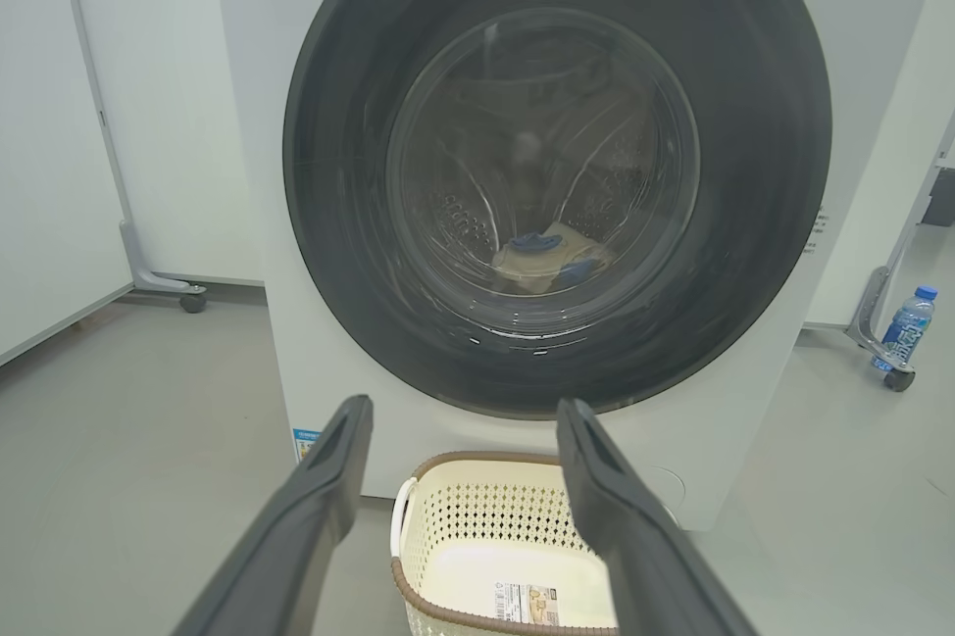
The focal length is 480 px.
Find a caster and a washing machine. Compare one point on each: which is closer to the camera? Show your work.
Caster: at (194, 300), depth: about 124.4 cm
Washing machine: at (556, 170), depth: about 49.9 cm
Compare the depths: 49.9 < 124.4
Answer: washing machine
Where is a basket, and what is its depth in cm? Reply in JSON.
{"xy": [495, 560], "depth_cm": 63.0}
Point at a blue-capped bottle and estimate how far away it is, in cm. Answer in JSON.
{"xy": [914, 317], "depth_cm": 106.5}
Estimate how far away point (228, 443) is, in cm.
82.1
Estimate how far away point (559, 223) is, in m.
0.530
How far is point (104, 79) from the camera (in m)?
1.005
